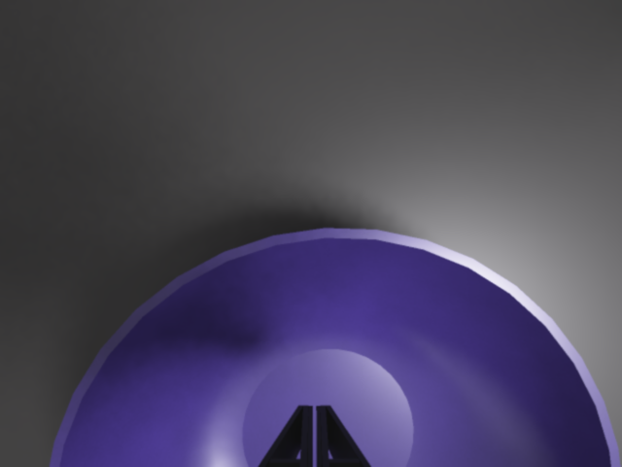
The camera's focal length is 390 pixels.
Distance from the end of the fingers to the bowl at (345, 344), please. Answer in mm. 51
What forward distance along the gripper's axis separates the fingertips from the surface at (597, 60) in mm? 58
With a tolerance of 31 mm, is the gripper pointed at the surface at (182, 460)? Write 1 for yes and 0 for no. 0
If the end effector should aim straight at the surface at (597, 60), what in-plane move is needed in mm? Positive means right and down. [+128, -136]
What is the surface at (317, 132)'s position relative to the fingertips, in the tool frame in mm? Use signs: + is right and down and forward. [+1, -103, +52]
how far till the fingertips are even with the surface at (182, 460)
Answer in mm. 36
